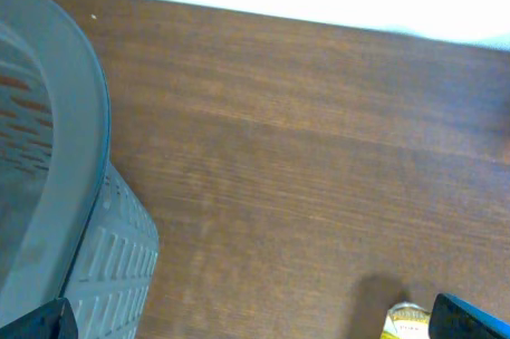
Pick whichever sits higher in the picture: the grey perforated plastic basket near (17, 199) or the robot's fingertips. The grey perforated plastic basket near (17, 199)
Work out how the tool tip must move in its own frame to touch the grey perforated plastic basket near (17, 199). 25.4 centimeters left, 10.5 centimeters down, 26.7 centimeters forward
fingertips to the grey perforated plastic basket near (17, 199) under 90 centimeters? Yes
